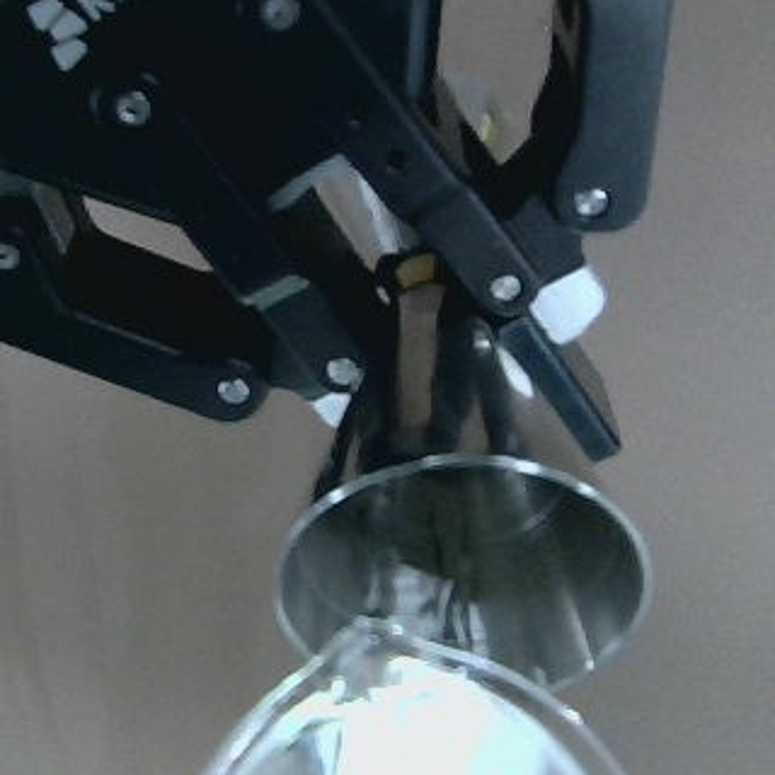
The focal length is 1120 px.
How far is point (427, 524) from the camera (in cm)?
17.1
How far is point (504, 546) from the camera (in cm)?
16.5
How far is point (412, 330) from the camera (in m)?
0.177
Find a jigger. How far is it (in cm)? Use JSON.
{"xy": [468, 553], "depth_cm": 16.7}
